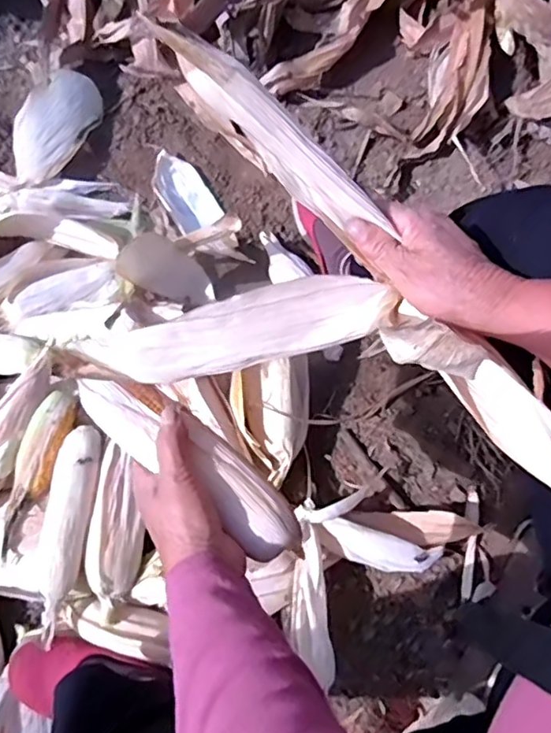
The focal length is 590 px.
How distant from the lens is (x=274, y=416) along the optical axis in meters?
0.73

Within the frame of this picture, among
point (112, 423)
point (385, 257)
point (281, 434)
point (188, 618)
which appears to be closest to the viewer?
point (188, 618)

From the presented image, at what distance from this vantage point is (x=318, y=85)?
3.036 feet

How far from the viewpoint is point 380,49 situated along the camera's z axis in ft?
3.04

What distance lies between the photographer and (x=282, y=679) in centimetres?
34.2

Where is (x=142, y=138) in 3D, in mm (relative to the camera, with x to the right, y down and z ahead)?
(-209, -359, 923)

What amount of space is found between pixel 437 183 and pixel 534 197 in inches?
17.58

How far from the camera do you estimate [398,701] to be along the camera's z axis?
0.73m

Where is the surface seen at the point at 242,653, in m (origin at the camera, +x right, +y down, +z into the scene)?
(-0.019, 0.165, 0.346)

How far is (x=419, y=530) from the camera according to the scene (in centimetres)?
72.5

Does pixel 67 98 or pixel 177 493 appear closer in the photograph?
pixel 177 493

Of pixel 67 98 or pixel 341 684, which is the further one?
pixel 67 98

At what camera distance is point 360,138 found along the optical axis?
89.0 centimetres

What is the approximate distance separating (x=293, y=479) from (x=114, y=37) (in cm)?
69.2

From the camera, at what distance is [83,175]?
93.3 centimetres

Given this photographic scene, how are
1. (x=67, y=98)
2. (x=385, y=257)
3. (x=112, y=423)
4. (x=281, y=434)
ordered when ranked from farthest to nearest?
(x=67, y=98), (x=281, y=434), (x=112, y=423), (x=385, y=257)

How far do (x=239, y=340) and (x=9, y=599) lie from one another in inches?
23.23

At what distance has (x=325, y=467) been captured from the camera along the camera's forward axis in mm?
795

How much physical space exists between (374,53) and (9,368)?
28.58 inches

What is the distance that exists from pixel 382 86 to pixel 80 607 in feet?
2.85

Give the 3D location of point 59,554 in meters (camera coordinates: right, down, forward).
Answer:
(-0.250, 0.218, 0.691)

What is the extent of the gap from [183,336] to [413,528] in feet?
1.50

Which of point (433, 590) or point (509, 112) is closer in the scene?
point (433, 590)
